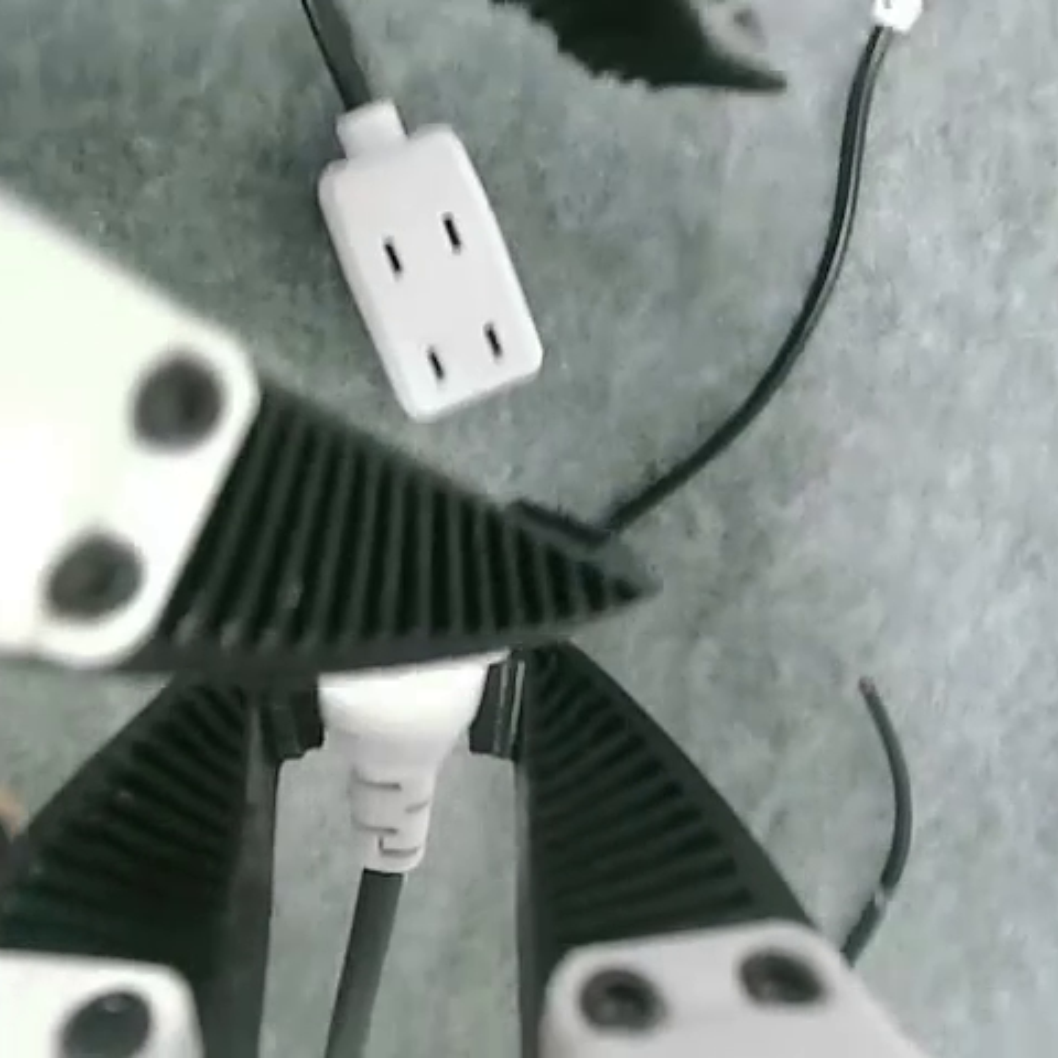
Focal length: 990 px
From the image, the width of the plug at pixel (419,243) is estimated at 3.1 cm.
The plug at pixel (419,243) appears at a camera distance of 19.2 cm.
